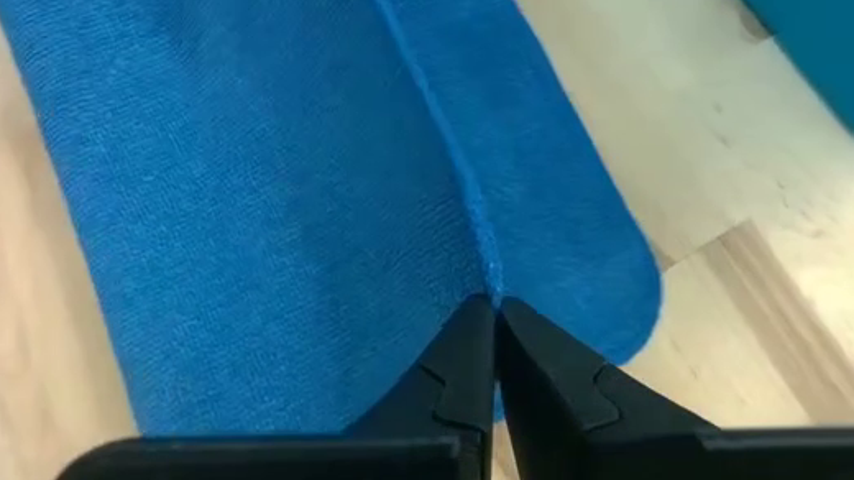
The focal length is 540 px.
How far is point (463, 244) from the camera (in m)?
0.151
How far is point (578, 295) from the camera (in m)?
0.153
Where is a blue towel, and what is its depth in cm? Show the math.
Pixel: (324, 155)
Edges: (75, 224), (545, 59)
Size in the image = √((545 - 75)² + (224 - 59)²) = 498 px
Actual size ≈ 15.3 cm
Distance = focal length × actual size / size in the image = 540 × 15.3 / 498 = 16.6 cm
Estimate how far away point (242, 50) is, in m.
0.171
